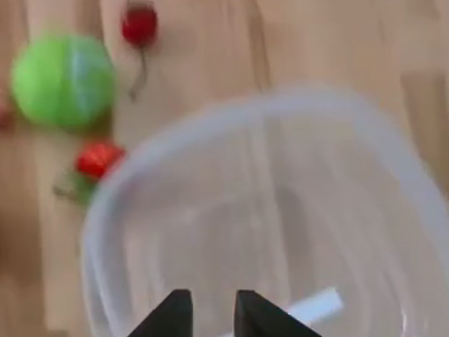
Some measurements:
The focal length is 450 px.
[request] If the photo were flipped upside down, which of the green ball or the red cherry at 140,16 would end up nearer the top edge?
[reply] the green ball
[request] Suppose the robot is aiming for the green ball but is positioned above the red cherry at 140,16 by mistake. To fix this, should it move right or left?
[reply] left
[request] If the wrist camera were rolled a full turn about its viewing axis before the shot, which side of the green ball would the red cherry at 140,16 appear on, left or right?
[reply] right
